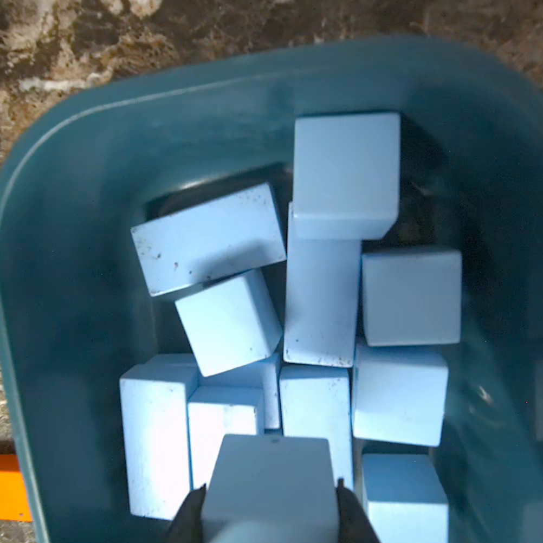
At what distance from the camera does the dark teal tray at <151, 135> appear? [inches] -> 4.4 in.
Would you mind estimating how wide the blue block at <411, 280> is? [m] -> 0.032 m.
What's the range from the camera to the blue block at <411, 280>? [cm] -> 12.3 cm.
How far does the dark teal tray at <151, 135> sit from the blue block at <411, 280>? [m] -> 0.095 m.
